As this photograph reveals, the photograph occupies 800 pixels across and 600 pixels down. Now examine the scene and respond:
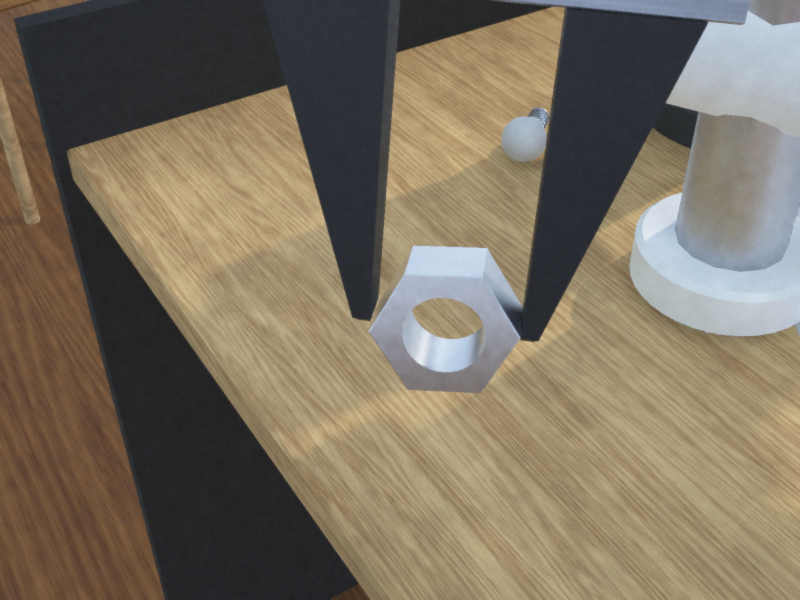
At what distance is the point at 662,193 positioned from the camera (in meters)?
0.765

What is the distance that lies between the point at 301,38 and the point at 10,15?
285.0cm

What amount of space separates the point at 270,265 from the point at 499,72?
0.325m

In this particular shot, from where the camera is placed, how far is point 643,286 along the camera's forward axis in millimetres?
662

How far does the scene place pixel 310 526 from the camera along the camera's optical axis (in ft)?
4.166

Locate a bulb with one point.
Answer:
(526, 136)

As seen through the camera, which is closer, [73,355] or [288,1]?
[288,1]

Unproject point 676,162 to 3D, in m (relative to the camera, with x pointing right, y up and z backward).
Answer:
(0.213, 0.106, -0.797)

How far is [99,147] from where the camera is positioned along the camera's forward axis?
32.23 inches

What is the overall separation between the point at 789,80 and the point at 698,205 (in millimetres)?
108

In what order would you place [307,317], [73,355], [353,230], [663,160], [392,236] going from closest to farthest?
[353,230] < [307,317] < [392,236] < [663,160] < [73,355]

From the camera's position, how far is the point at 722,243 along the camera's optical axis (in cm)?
62.7

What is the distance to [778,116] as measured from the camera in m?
0.557

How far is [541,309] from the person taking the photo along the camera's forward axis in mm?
245

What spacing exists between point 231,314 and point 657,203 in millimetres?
291

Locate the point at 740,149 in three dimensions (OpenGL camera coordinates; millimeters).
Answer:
(193, 85, -587)

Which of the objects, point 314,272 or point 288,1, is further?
point 314,272

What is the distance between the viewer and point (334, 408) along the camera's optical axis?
598 millimetres
